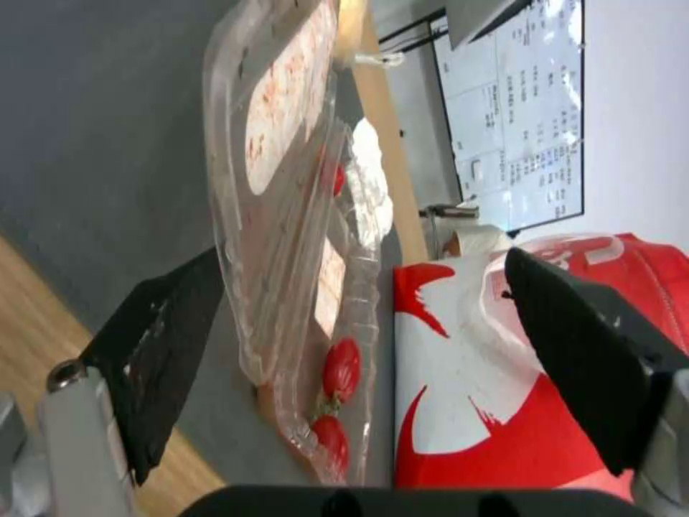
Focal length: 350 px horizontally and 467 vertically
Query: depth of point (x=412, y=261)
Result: 0.676 meters.
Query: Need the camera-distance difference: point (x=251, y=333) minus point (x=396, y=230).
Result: -0.396 meters.
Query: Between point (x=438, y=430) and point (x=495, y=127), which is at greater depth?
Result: Point (x=495, y=127).
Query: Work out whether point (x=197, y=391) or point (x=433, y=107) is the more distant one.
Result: Point (x=433, y=107).
